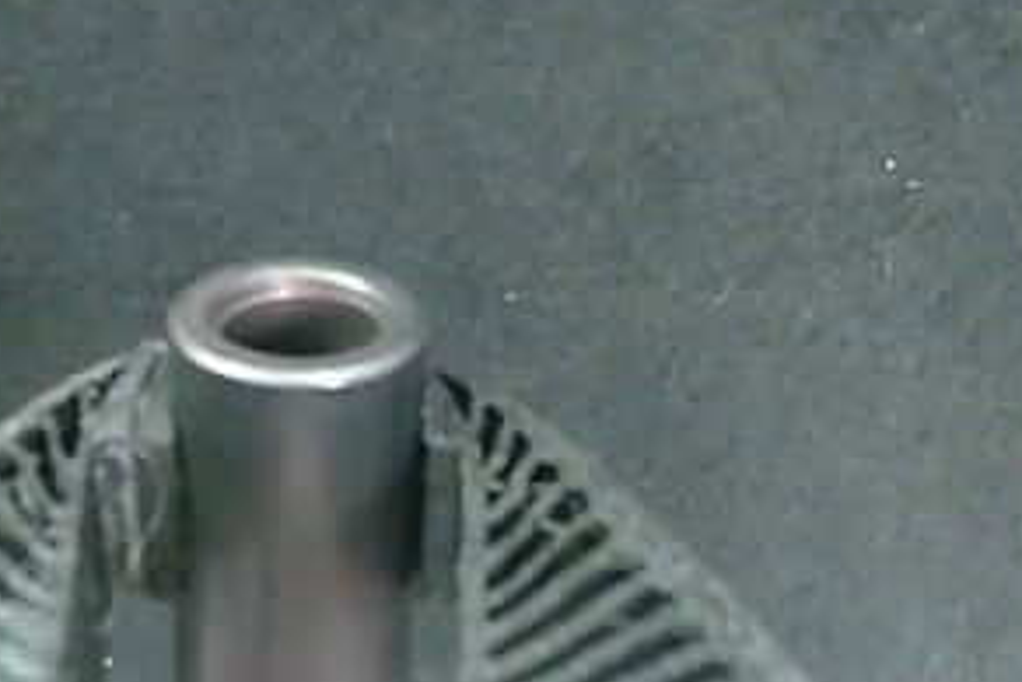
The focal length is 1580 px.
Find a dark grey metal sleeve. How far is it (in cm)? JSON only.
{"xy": [260, 512], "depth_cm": 11.7}
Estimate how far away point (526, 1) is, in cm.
24.1
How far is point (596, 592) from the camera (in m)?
0.102
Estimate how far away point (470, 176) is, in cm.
23.8
